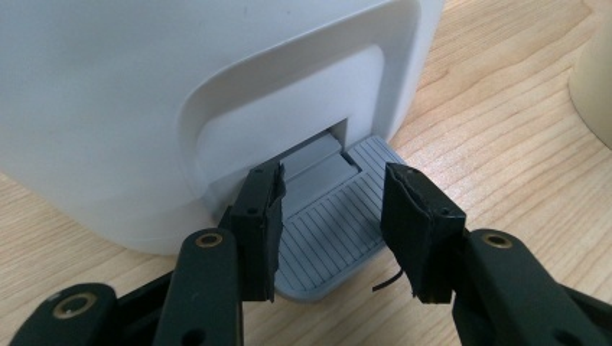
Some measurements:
From the camera's point of view, is pixel (511,254) or the bin pedal @ (328,238) farther away?
=> the bin pedal @ (328,238)
How far into the scene is pixel (137,100), counting from the camera in mm? Roughly is fine.
=> about 58 mm
Need to know how much deeper pixel (433,55) is than pixel (267,192). Use mm. Roughly is fine.
=> about 111 mm
Could you work out the distance between the bin pedal @ (328,238) and pixel (181,191) in mm? Roughly is fine.
=> about 45 mm
I want to know how far pixel (433,55) is from pixel (334,280). Use mm. Roughly is fine.
=> about 156 mm
What depth would a depth sensor at the camera report for pixel (334,280) in mm? Roughly is fine.
=> about 95 mm
